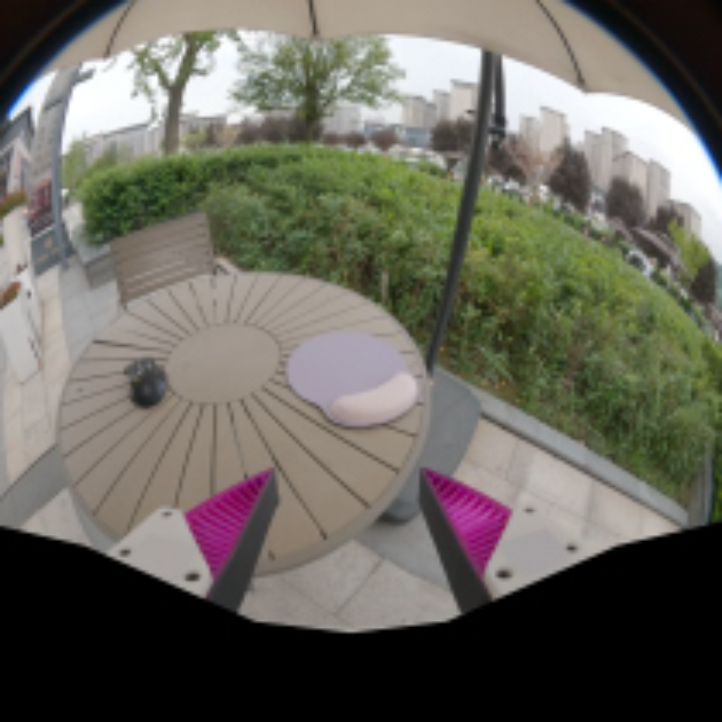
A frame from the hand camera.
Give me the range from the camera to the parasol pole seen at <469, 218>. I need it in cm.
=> By my estimate, the parasol pole seen at <469, 218> is 87.2 centimeters from the camera.
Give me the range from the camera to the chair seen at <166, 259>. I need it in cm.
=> By my estimate, the chair seen at <166, 259> is 105.3 centimeters from the camera.
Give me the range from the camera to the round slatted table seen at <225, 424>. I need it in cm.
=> By my estimate, the round slatted table seen at <225, 424> is 43.8 centimeters from the camera.
